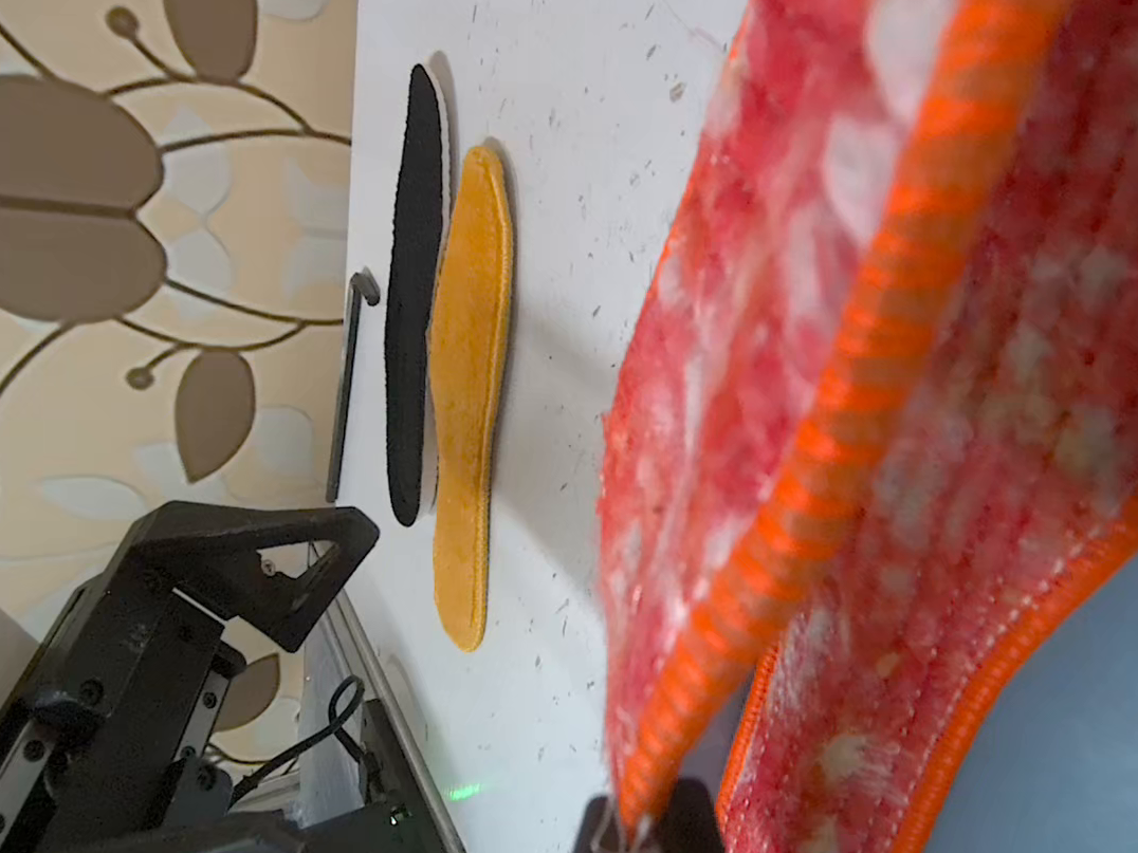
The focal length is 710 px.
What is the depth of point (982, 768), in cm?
14.6
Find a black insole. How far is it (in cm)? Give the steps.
Pixel: (424, 151)
Edges: (393, 511), (432, 78)
Apparent span = √((432 − 393)² + (511 − 78)²) = 435 px
Actual span ≈ 22.7 cm
Depth = focal length × actual span / apparent span = 710 × 22.7 / 435 = 37.1 cm
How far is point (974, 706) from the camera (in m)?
0.14
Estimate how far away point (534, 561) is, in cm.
29.4
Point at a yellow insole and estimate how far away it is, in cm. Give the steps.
Pixel: (474, 279)
Edges: (445, 629), (483, 146)
Apparent span = √((483 − 445)² + (629 − 146)²) = 484 px
Actual span ≈ 22.2 cm
Depth = focal length × actual span / apparent span = 710 × 22.2 / 484 = 32.6 cm
